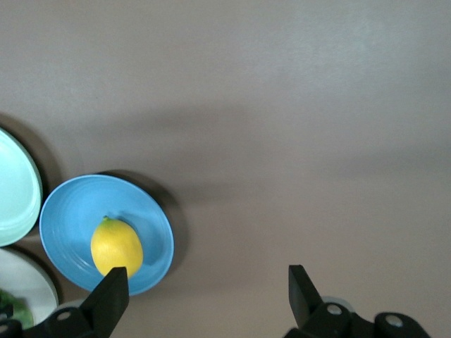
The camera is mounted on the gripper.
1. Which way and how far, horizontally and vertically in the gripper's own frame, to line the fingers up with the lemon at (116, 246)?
Left by 5.2 in / down by 2.5 in
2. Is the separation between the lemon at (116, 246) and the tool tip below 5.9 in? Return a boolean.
False
